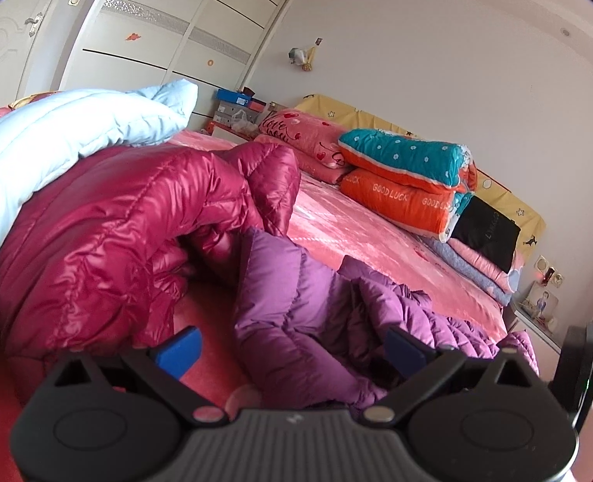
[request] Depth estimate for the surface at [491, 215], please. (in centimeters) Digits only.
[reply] 123.8
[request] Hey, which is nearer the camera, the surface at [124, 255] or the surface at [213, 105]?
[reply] surface at [124, 255]
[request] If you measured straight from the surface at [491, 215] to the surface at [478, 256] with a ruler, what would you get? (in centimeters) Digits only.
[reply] 25.7
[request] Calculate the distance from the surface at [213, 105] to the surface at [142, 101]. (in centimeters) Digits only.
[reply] 241.4
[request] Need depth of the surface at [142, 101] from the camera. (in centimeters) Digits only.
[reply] 20.6
